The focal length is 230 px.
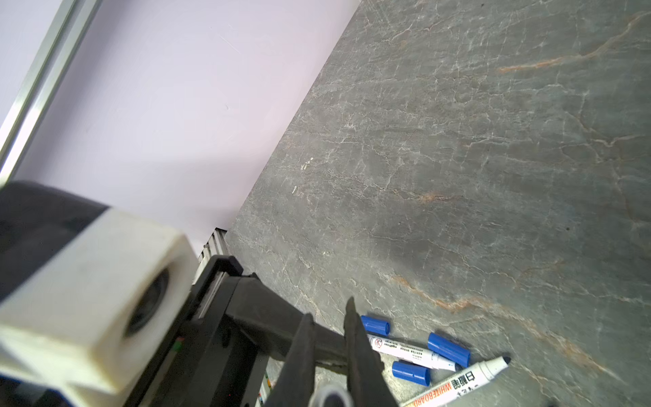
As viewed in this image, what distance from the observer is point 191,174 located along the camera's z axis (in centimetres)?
55.4

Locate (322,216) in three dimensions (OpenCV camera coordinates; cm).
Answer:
(-1.2, 3.3, 39.1)

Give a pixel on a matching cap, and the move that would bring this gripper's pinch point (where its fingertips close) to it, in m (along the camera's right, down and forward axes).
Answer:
[449, 349], offset (0.110, 0.081, 0.114)

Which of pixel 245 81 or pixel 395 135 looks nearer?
pixel 395 135

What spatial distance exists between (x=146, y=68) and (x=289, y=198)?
359 millimetres

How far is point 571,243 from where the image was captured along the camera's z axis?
0.188 m

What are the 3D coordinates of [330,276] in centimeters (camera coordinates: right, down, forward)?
(0.1, 11.1, 33.8)

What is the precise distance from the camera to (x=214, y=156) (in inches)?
22.09

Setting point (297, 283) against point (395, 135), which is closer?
point (395, 135)

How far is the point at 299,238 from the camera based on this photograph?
411mm

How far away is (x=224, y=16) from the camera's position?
46.8 centimetres

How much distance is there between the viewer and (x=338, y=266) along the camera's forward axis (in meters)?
0.334

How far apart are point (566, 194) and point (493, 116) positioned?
0.106 metres

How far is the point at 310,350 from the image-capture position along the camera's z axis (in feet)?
0.232

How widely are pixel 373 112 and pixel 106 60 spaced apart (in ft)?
1.586

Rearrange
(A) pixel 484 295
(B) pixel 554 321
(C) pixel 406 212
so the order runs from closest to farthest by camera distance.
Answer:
(B) pixel 554 321, (A) pixel 484 295, (C) pixel 406 212

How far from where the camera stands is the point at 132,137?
471 mm

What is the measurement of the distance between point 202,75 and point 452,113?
1.606 ft
